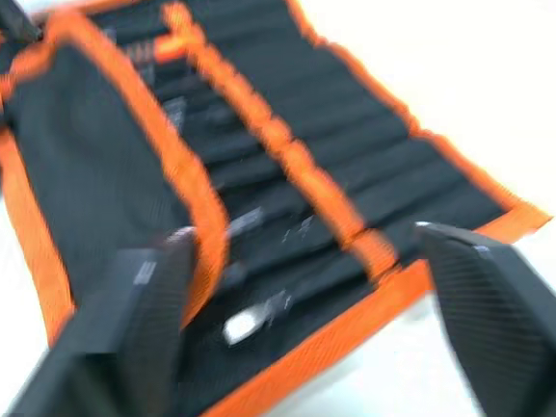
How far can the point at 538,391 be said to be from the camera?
61 mm

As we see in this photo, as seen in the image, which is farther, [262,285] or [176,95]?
[176,95]

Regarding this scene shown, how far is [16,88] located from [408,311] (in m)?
0.179

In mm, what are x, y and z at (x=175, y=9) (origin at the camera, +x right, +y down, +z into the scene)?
(-54, -105, 193)

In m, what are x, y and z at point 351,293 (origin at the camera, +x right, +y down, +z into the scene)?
(0.024, 0.027, 0.121)

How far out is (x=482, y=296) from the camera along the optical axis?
2.81 inches

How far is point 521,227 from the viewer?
139mm

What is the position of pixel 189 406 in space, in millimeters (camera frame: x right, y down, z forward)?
(-24, 53, 98)

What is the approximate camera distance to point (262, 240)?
128mm

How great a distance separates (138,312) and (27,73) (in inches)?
5.93

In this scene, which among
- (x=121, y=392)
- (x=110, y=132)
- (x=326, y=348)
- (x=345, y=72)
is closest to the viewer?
(x=121, y=392)

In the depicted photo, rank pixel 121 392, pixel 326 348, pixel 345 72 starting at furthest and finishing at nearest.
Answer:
pixel 345 72
pixel 326 348
pixel 121 392

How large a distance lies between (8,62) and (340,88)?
0.152 m

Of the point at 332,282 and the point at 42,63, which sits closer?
the point at 332,282

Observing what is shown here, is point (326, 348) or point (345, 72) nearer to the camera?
point (326, 348)

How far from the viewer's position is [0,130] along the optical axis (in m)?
0.144

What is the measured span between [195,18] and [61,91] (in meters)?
0.078

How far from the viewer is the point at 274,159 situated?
149 mm

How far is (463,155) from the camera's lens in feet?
0.520

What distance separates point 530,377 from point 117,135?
0.470 ft

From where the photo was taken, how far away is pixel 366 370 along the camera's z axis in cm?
11.1

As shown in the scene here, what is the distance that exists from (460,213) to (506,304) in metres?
0.086

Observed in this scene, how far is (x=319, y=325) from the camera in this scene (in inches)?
4.52
